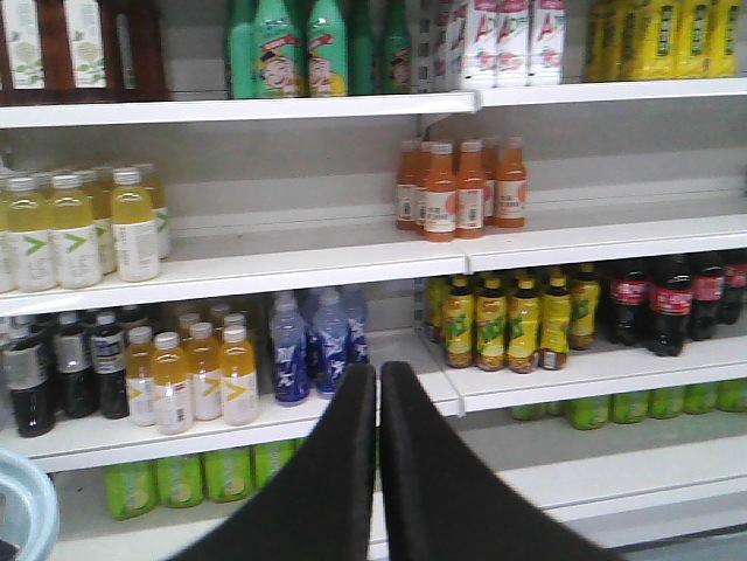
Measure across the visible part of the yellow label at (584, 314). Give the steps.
True span ≈ 12.4 cm
Opposite edges: (584, 335), (585, 282)
Span in pixels = √((585 - 584)² + (335 - 282)²) = 53 px
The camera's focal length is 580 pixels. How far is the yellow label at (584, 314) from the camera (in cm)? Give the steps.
Distance = focal length × true span / span in pixels = 580 × 12.4 / 53 = 135.7 cm
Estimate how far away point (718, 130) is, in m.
1.460
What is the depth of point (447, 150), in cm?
115.7
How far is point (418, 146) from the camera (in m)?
1.245
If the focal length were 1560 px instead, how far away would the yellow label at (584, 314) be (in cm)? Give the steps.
Distance = focal length × true span / span in pixels = 1560 × 12.4 / 53 = 365.0 cm
